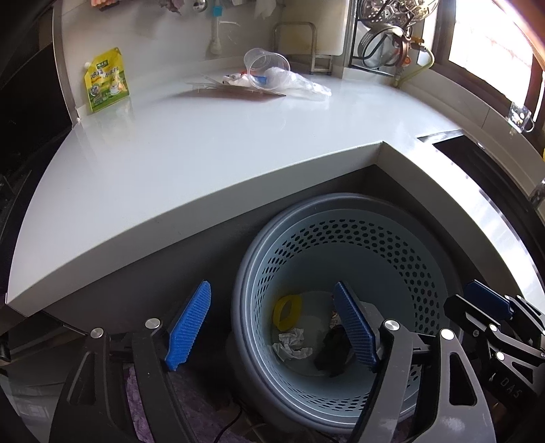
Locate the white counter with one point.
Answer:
(204, 146)

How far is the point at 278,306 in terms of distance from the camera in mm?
355

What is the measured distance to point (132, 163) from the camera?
175mm

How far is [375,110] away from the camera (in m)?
0.302

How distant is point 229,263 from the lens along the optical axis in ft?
0.784

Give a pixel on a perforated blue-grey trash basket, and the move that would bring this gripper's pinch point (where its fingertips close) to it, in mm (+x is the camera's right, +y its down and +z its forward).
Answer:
(402, 238), offset (180, -20, 120)

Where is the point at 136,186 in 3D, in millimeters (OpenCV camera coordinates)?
(-119, -36, 152)

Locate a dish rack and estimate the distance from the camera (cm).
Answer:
(372,69), 46.0 cm

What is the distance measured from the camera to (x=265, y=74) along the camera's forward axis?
310mm

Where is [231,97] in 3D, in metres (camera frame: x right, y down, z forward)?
(-0.068, -0.214, 0.291)

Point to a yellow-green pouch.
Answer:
[105,79]

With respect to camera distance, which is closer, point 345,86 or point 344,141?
point 344,141

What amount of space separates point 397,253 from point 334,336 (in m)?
0.197

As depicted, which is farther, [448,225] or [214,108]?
[214,108]

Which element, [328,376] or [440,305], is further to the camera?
[328,376]

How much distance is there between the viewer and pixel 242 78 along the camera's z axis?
0.298 meters

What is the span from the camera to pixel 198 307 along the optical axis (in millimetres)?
94

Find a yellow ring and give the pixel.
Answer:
[288,306]

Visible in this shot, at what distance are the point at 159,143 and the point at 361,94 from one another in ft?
1.397

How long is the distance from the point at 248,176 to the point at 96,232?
13.4 cm

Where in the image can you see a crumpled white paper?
[292, 345]

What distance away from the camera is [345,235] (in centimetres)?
29.4

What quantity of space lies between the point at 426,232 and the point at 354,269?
5.90 inches
